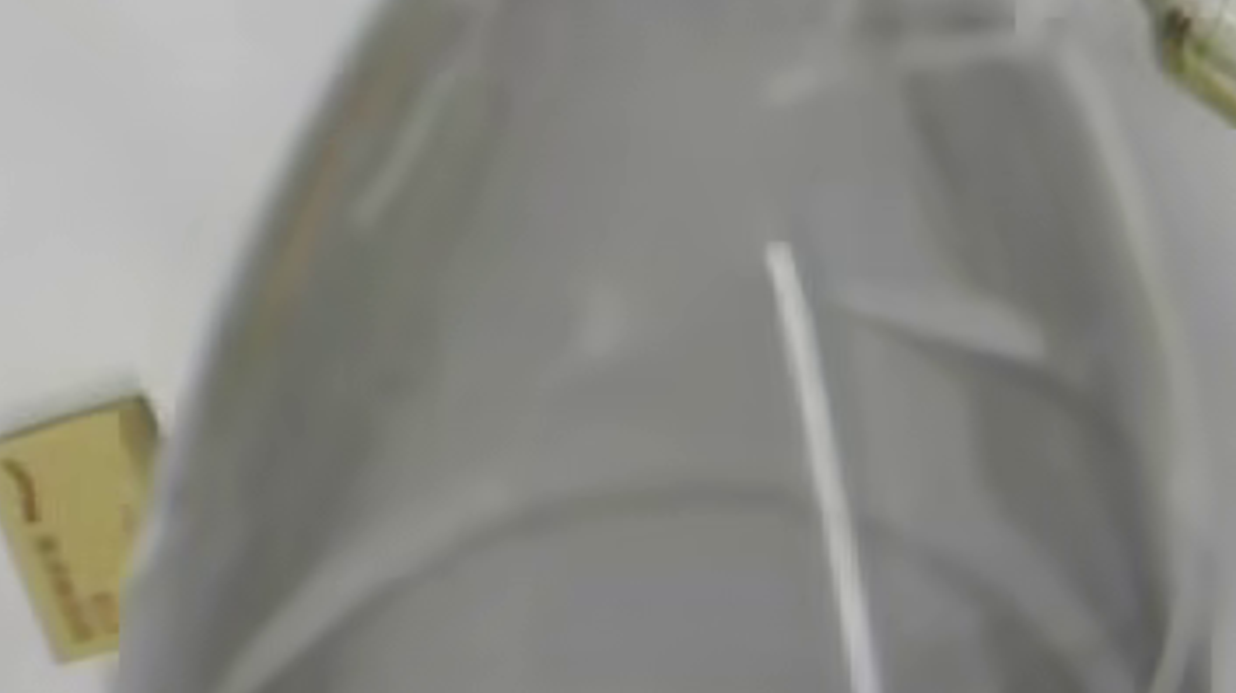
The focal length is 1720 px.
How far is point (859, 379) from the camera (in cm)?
25.3
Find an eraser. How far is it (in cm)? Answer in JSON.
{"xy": [68, 526], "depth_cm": 23.8}
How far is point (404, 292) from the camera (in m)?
0.250
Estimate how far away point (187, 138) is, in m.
0.237
